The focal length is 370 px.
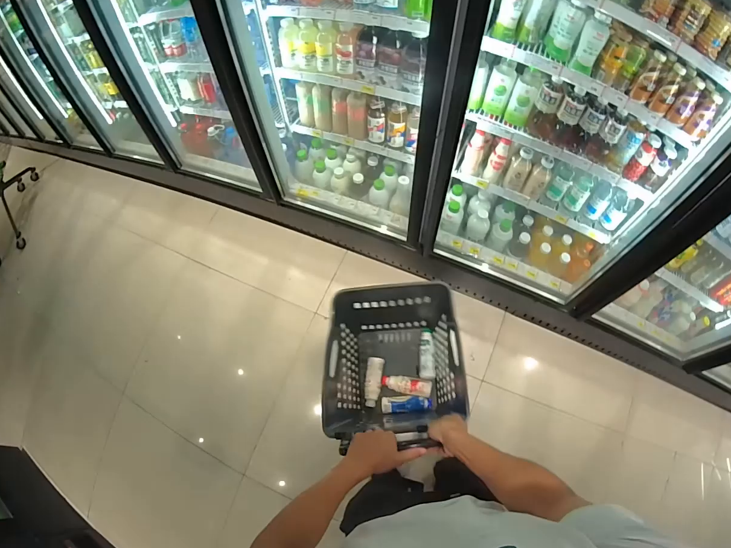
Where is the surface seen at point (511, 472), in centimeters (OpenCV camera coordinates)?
(21.9, 29.9, 47.2)

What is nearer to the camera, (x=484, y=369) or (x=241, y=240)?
(x=484, y=369)

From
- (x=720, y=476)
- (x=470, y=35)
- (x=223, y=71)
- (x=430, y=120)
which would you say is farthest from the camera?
(x=720, y=476)

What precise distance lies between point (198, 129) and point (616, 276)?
6.542ft

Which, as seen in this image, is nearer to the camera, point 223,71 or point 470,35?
point 470,35

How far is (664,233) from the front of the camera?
784mm

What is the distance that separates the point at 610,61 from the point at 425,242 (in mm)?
932

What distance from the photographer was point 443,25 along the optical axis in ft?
2.069

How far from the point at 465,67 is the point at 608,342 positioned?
154.3 centimetres

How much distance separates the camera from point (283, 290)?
6.115ft

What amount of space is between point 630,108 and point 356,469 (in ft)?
3.476

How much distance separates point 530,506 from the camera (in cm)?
39.5

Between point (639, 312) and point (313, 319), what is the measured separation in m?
1.549

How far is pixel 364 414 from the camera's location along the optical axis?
1.481m

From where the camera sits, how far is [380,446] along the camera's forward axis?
638 millimetres

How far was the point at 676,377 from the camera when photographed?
1.413 metres

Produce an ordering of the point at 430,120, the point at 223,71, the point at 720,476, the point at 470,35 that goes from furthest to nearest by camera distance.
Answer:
1. the point at 720,476
2. the point at 223,71
3. the point at 430,120
4. the point at 470,35

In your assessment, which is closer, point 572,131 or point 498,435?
point 572,131

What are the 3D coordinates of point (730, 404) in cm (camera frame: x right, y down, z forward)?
(212.1, 68.1, 125.0)

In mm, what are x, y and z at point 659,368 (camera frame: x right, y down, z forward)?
(1558, 456, 1466)

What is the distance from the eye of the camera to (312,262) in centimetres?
196.7

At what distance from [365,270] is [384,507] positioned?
139.6 centimetres

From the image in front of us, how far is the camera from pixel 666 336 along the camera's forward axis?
50.23 inches
